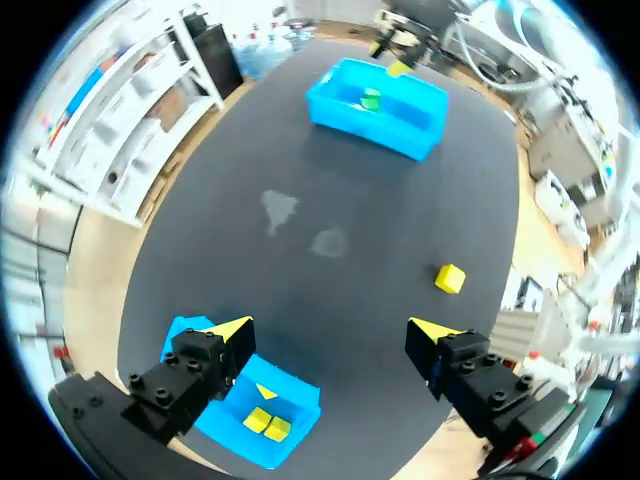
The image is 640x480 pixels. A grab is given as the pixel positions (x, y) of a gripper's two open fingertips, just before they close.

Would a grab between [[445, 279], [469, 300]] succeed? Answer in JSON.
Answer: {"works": false, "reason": "finger_hits_object"}

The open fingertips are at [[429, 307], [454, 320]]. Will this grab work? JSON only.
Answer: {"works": false, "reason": "misses"}

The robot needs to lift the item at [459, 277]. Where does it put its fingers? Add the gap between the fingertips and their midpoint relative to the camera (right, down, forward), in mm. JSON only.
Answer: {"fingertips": [[429, 267], [460, 293]], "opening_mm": 72, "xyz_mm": [178, 56, 283]}

